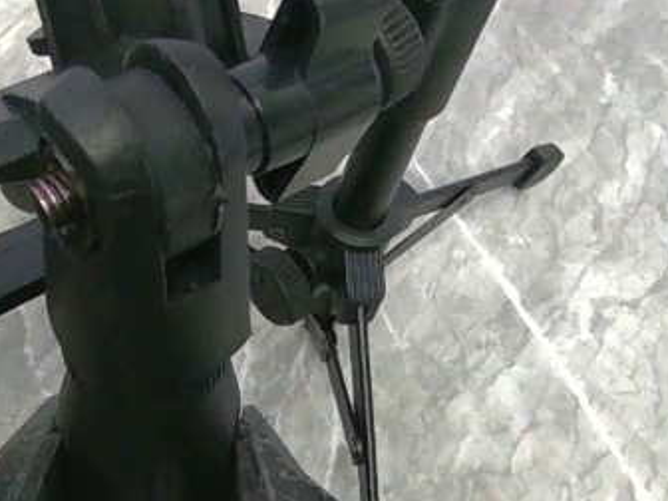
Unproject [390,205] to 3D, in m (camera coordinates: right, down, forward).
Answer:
(0.013, -0.011, 0.225)

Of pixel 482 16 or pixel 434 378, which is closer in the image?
pixel 482 16

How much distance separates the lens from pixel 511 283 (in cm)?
31.5

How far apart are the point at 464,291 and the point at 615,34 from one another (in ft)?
0.48

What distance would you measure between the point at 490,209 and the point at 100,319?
25.1cm

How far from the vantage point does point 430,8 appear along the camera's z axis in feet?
0.51

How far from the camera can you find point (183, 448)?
0.11 meters

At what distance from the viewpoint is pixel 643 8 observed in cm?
39.7

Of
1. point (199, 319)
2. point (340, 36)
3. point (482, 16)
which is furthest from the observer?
point (482, 16)

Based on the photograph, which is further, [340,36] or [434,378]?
[434,378]

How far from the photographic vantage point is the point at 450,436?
0.28 meters

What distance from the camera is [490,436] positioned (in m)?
0.28

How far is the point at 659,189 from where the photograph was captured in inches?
13.72

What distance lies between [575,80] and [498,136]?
4.6cm

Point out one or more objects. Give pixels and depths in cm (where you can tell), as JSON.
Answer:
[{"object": "tripod stand", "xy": [410, 96]}, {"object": "shock-mount stand", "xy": [142, 295], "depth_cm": 9.1}]

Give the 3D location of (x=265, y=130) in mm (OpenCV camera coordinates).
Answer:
(-9, -15, 111)

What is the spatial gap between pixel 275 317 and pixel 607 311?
5.42 inches

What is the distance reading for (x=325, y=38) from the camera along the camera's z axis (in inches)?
4.77
